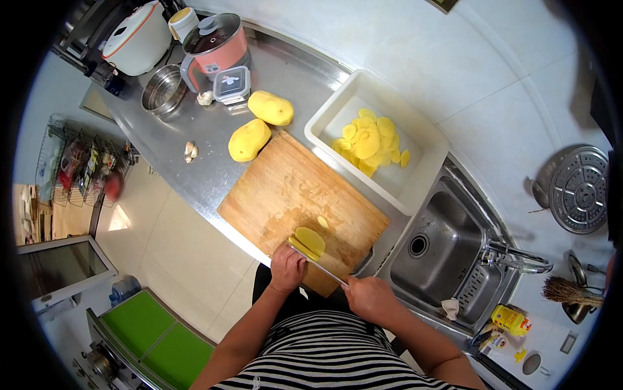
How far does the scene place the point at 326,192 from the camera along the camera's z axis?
472 millimetres

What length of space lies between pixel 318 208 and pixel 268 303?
24.8cm

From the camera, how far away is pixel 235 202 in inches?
17.72

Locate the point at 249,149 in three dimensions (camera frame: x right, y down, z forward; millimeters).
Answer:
(-150, -105, 417)

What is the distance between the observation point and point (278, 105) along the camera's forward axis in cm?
41.1

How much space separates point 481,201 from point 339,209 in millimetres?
511

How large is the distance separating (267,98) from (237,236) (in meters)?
0.341

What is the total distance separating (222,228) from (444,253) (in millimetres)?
865

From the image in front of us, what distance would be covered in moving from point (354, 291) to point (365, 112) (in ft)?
1.431

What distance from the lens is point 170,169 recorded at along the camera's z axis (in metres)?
0.448

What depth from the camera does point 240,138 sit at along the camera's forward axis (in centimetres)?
41.3

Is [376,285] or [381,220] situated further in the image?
[381,220]

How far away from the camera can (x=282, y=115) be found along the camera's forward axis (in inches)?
16.57

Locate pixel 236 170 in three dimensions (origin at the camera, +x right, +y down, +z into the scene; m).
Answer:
(-0.204, -0.065, 0.472)

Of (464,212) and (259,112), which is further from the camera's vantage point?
(464,212)

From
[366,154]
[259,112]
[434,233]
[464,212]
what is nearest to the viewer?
[259,112]

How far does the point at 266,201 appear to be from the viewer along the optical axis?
460 mm

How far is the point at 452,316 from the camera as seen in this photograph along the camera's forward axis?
1.734 ft

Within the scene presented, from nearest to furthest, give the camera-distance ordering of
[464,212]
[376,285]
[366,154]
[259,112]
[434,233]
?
[376,285] → [259,112] → [366,154] → [464,212] → [434,233]

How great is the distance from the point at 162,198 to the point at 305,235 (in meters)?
1.187

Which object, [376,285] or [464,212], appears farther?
[464,212]

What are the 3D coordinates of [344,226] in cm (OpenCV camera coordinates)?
(6.4, 7.2, 47.3)

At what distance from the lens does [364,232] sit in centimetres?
47.9
